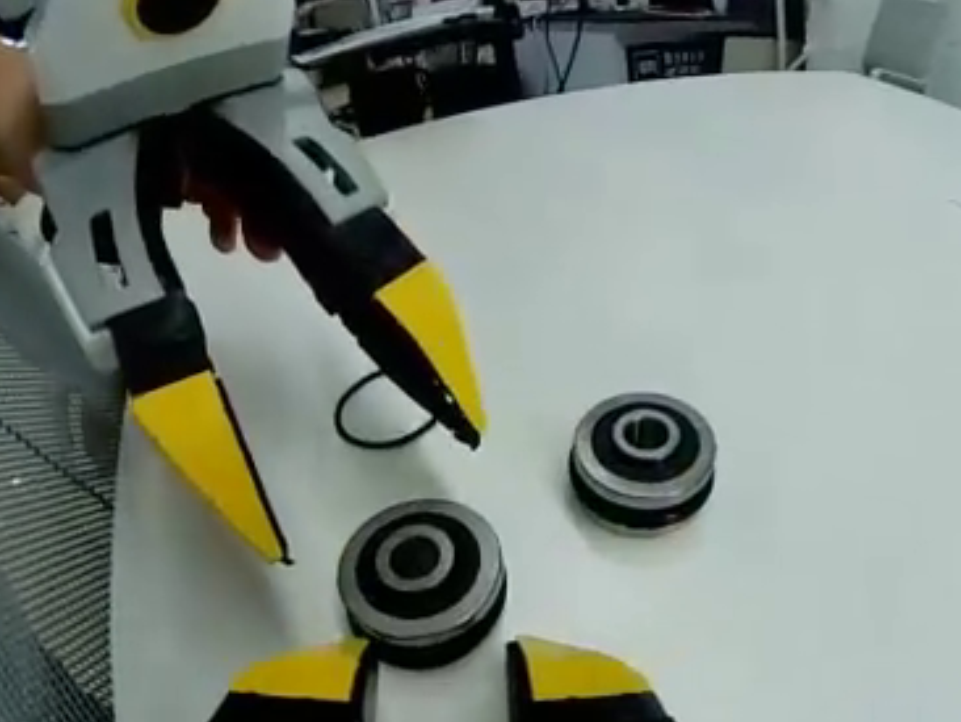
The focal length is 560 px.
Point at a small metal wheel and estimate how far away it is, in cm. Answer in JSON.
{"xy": [424, 578], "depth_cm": 12.8}
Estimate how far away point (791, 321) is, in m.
0.202
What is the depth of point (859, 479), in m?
0.135
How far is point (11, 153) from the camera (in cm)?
14.7
